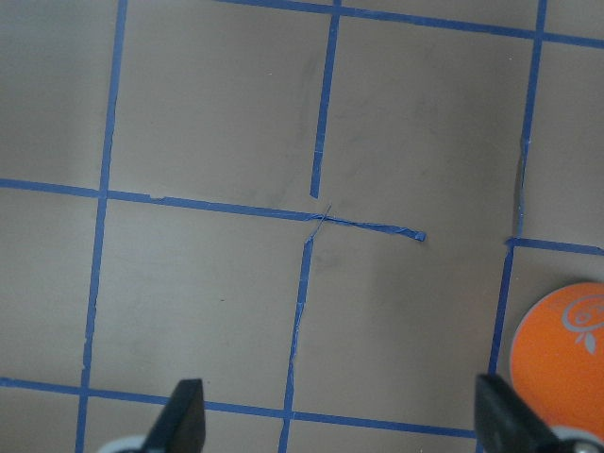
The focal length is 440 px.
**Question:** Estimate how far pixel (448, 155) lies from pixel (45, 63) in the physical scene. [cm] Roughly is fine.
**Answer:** 48 centimetres

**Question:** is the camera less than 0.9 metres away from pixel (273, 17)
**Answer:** yes

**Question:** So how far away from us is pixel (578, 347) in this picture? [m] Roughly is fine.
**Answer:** 0.42 metres

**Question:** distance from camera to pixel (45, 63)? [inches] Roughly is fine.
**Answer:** 20 inches

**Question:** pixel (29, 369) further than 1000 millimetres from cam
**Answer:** no

